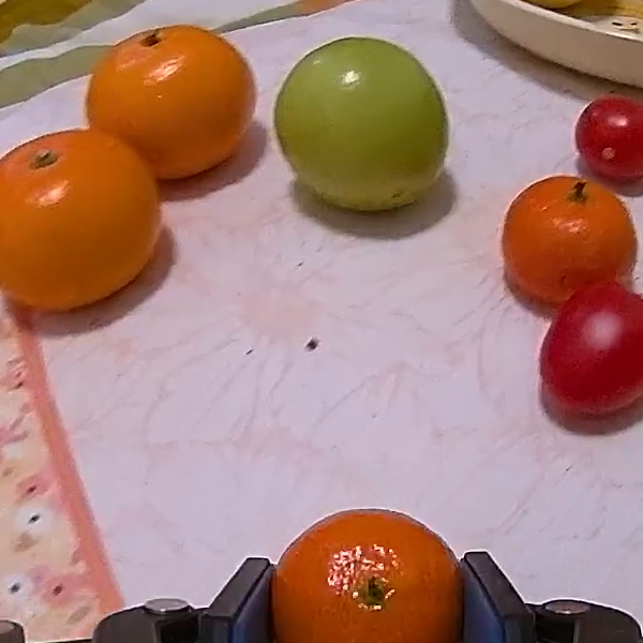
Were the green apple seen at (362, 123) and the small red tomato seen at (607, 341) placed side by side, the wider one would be the green apple.
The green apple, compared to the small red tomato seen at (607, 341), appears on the left side in the image.
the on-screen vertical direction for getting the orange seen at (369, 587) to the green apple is up
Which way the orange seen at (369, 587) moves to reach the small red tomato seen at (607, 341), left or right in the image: right.
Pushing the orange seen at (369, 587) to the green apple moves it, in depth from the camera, farther
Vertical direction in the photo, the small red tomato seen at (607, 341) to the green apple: up.
